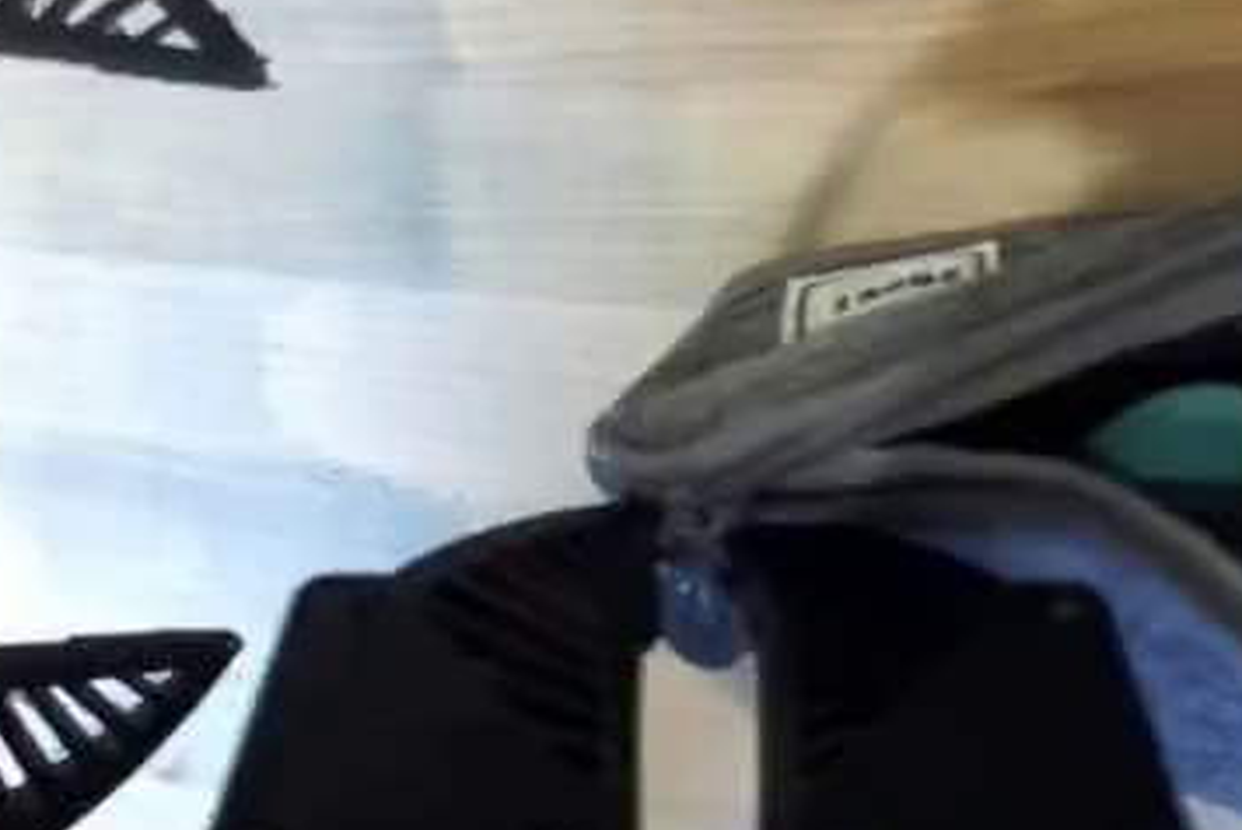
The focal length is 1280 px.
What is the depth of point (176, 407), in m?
0.321
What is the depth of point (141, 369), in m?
0.322
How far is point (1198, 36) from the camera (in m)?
0.224
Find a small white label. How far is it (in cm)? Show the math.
Pixel: (827, 295)
Opposite edges: (785, 312), (995, 244)
Size in the image = sqrt((995 - 785)^2 + (312 - 244)^2) = 221 px
Actual size ≈ 3.7 cm
Distance = focal length * actual size / size in the image = 1280 * 3.7 / 221 = 21.4 cm
